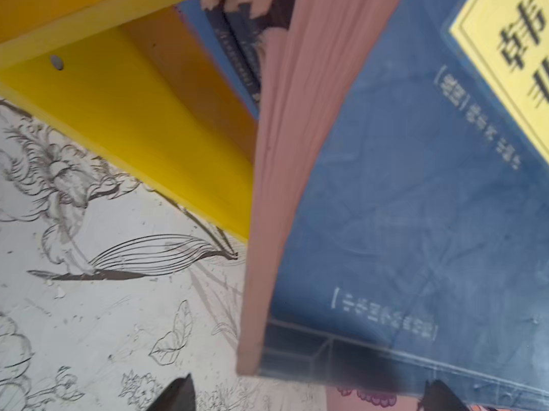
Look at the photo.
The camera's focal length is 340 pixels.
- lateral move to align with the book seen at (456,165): 4.6cm right.
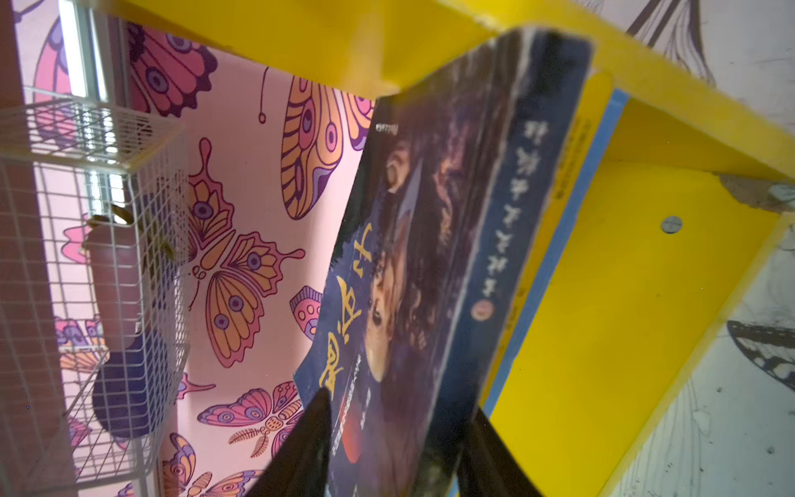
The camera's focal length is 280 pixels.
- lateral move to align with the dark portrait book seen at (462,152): 1.9cm right.
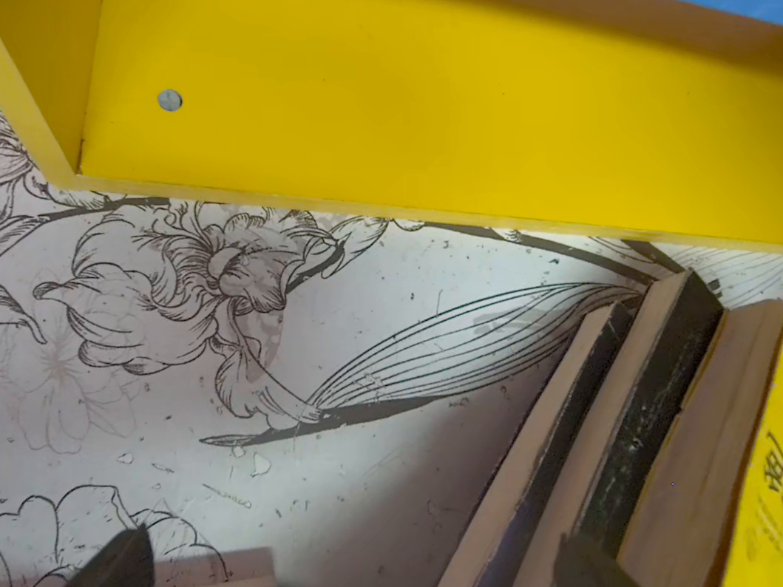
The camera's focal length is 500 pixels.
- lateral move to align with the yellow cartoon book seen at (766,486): 13.2cm right.
